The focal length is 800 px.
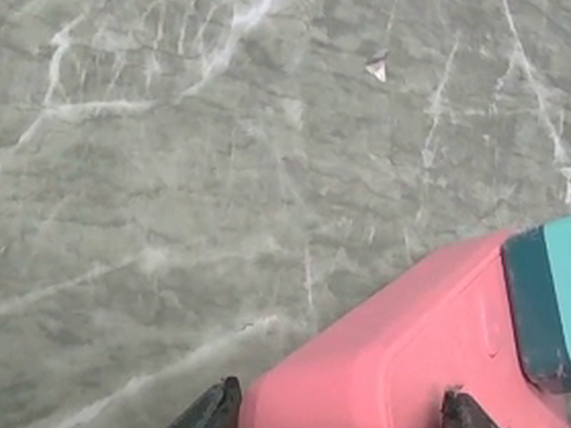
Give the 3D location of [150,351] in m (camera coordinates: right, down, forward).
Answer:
(-0.032, 0.033, 0.195)

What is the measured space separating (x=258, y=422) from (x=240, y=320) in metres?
0.077

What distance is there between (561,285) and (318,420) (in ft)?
0.291

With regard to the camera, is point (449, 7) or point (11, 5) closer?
point (11, 5)

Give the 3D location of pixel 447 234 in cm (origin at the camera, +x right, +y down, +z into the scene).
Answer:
(5.5, 0.7, 26.8)

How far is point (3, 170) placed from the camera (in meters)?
0.198

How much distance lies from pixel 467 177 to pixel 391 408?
0.170m

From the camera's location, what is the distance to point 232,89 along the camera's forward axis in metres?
0.248

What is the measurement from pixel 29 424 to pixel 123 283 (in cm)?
4.2

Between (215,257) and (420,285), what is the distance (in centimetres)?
6.3

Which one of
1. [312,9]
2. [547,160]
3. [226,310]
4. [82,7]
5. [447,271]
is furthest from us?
[547,160]

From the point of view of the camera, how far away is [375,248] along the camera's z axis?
24.8cm

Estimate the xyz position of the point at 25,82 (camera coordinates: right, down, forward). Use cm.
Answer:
(-6.4, -3.2, 21.3)

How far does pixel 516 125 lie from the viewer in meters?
0.319

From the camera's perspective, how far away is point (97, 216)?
20.5 cm

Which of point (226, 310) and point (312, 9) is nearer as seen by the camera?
point (226, 310)

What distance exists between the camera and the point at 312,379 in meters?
0.135

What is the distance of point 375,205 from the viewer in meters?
0.257

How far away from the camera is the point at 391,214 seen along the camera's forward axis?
0.851 ft

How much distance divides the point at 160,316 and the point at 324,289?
2.02 inches

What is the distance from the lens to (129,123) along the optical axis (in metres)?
0.223

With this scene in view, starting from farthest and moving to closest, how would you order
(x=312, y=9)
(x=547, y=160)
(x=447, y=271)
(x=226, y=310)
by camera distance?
1. (x=547, y=160)
2. (x=312, y=9)
3. (x=226, y=310)
4. (x=447, y=271)

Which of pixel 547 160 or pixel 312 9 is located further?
pixel 547 160
